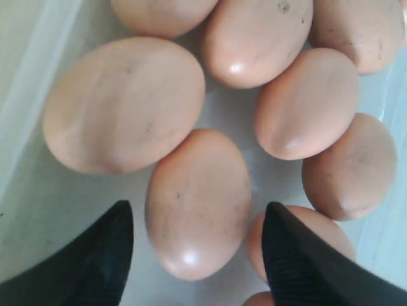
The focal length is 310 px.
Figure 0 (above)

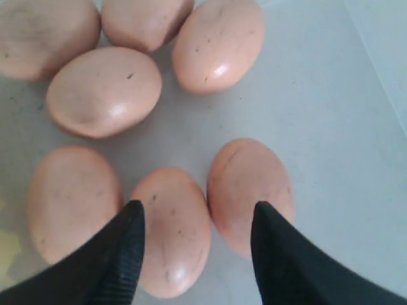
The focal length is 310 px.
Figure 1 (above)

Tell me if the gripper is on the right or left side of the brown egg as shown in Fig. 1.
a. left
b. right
b. right
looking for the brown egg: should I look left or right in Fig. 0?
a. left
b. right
a. left
